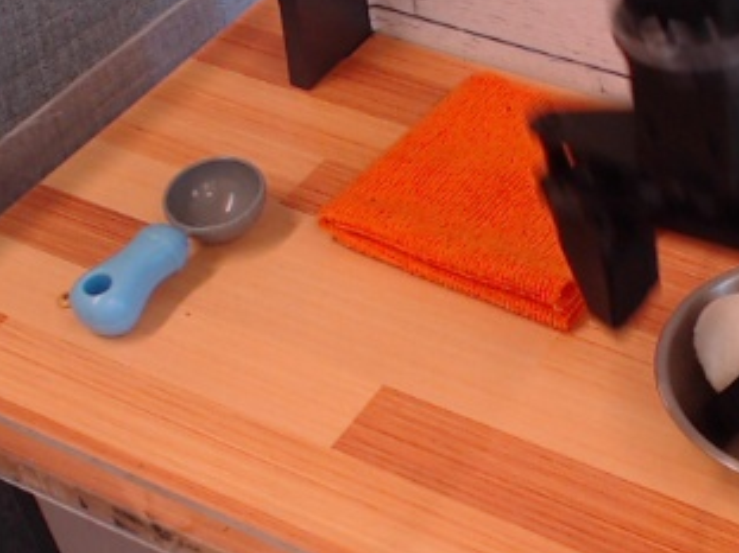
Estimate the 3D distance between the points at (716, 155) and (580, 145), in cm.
4.3
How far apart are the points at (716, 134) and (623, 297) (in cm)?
8.3
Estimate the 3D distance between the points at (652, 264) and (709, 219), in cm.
5.2
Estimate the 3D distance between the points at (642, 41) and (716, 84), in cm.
2.0
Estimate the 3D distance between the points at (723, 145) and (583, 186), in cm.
5.3
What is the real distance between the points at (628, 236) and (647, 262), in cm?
1.8
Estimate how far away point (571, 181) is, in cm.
38.6
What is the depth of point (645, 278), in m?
0.423
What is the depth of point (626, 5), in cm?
33.0
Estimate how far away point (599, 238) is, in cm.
38.8
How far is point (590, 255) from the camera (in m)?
0.394
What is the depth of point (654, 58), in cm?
32.3
